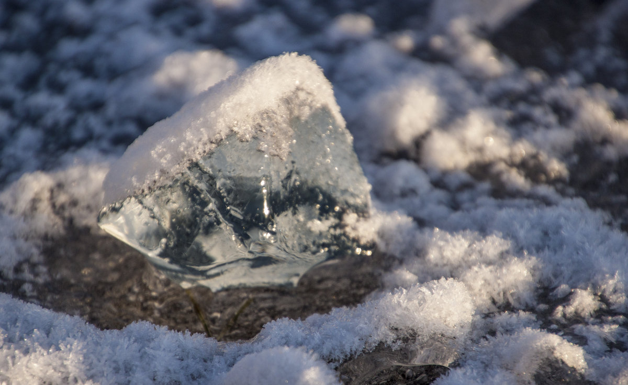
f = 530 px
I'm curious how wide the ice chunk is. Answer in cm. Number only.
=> 9.5
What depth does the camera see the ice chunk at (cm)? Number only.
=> 19.7
